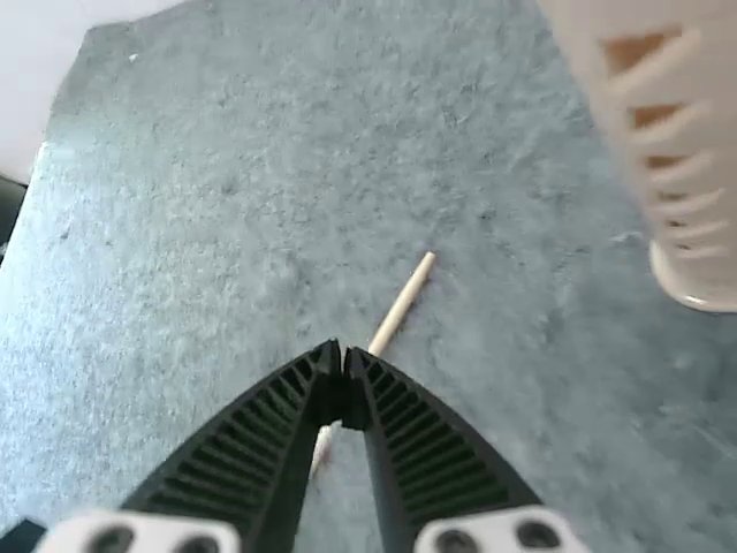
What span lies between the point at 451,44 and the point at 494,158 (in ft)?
0.27

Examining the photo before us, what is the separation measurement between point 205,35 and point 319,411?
439 mm

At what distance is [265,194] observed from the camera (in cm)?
32.5

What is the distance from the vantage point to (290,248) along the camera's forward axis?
0.29 m

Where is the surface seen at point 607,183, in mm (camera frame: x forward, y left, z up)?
(201, -88, 36)

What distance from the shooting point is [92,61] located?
23.68 inches

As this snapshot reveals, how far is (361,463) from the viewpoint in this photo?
22.0 centimetres

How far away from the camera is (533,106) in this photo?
0.762ft

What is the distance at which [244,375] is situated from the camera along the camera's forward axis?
280 mm

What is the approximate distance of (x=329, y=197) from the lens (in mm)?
289

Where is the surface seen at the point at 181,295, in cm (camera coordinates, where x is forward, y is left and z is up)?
(34.0, 12.9, -1.2)

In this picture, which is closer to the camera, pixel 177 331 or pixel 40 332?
pixel 177 331

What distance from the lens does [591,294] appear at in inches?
7.50

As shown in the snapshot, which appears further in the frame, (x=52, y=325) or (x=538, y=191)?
(x=52, y=325)

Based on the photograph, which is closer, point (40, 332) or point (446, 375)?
point (446, 375)

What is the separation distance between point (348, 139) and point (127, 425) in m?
0.22

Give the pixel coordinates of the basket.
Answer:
[679, 150]

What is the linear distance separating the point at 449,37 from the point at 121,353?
291 millimetres
